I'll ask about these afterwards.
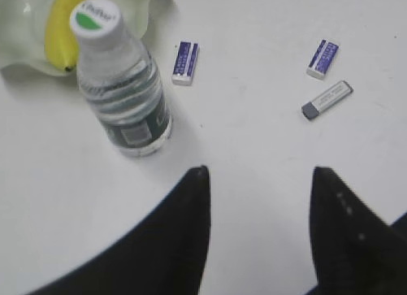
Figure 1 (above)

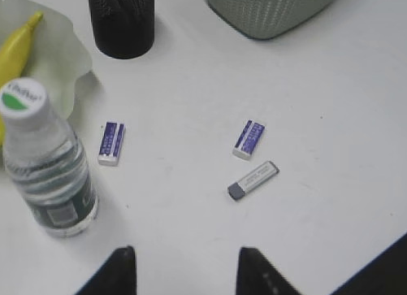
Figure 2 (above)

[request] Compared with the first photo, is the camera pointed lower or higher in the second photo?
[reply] Higher
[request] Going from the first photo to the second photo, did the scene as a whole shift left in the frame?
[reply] Yes
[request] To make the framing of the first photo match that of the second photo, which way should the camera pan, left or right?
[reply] Right
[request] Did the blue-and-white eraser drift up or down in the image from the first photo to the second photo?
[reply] Down
